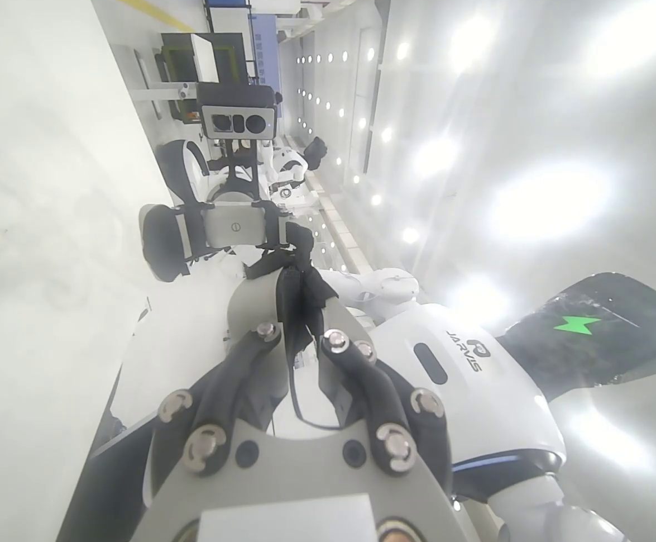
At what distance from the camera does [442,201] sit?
4479mm

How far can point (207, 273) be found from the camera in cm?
294.5

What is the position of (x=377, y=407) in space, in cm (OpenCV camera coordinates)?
(1.3, 3.6, 6.7)

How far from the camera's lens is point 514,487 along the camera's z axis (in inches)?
13.78

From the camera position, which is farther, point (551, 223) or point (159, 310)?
point (551, 223)

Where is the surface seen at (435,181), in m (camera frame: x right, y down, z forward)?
(1.810, -1.522, 4.524)

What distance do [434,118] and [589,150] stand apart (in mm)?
2140

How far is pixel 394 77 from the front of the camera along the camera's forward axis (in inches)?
191.44

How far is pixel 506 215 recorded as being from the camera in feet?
12.15

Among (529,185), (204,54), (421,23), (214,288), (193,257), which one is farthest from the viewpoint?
(421,23)

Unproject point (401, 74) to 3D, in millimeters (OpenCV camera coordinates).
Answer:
(1279, -3532, 4729)

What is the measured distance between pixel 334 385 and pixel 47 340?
0.35 meters

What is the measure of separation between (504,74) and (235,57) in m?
3.31

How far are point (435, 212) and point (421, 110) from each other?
1.75 metres

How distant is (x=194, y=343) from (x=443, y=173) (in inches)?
175.71

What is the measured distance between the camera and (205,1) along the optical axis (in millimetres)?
4340

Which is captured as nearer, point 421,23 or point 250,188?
point 250,188

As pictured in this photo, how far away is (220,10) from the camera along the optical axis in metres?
4.49

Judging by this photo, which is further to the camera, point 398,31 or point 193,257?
point 398,31

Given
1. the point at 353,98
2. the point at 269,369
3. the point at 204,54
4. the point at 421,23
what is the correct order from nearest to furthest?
the point at 269,369 → the point at 204,54 → the point at 421,23 → the point at 353,98

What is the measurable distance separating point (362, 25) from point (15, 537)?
7280 millimetres

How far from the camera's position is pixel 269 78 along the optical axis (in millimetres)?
5449

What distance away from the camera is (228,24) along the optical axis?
4.64m
